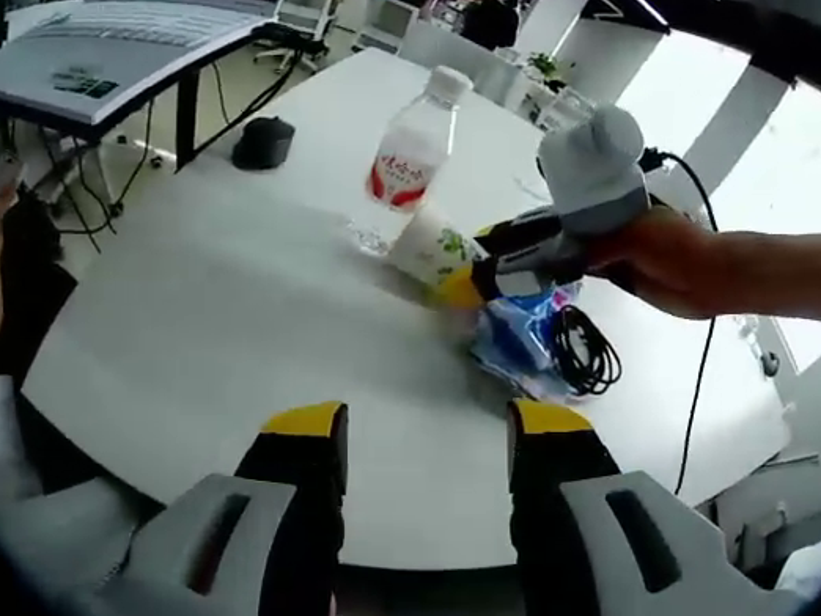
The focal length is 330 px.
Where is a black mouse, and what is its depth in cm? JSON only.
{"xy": [263, 148], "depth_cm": 29.9}
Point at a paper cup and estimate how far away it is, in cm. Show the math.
Pixel: (430, 250)
Opposite edges: (404, 228), (454, 271)
Apparent span = √((454 − 404)² + (271 − 228)²) = 66 px
Physical span ≈ 5.5 cm
Distance = focal length × physical span ÷ apparent span = 330 × 5.5 ÷ 66 = 27.5 cm
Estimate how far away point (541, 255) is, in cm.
22.8
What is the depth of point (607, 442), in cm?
27.1
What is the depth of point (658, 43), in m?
3.097
